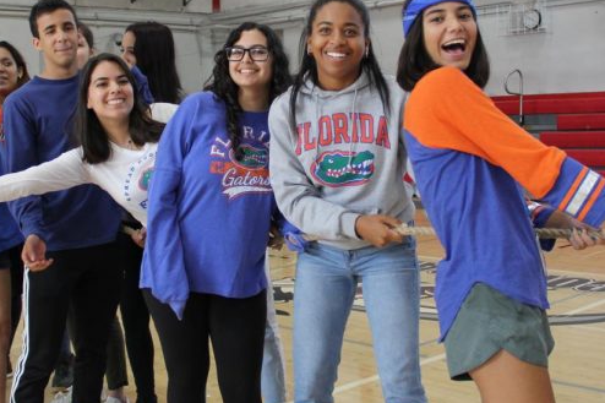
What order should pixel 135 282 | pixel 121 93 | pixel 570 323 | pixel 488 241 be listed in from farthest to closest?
pixel 570 323 > pixel 135 282 > pixel 121 93 > pixel 488 241

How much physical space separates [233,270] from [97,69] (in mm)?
890

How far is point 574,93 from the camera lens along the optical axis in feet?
44.2

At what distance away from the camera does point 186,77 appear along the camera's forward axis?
60.4ft

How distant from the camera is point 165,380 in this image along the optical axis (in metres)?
4.46

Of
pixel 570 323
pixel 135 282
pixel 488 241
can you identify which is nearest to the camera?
pixel 488 241

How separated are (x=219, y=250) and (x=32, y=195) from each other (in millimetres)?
778

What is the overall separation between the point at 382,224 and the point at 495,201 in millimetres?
453

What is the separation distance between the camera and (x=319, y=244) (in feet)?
8.69

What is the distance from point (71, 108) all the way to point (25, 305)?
734 mm

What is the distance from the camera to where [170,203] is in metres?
2.69

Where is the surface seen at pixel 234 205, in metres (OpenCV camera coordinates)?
(-0.20, 0.01, 2.71)

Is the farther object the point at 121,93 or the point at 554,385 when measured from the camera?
the point at 554,385

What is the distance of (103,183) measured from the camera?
3086mm

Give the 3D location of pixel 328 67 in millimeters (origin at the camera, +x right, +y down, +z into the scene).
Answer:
(76, -384, 2602)

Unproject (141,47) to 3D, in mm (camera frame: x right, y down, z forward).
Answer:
(-668, -639, 3732)

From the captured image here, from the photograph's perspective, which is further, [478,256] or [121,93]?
[121,93]

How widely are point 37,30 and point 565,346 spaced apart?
9.90ft

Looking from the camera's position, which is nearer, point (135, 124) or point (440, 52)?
point (440, 52)

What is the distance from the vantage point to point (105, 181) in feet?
10.1

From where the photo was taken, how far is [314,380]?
8.74 ft

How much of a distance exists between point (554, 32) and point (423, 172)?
485 inches

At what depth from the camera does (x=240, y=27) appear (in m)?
2.85
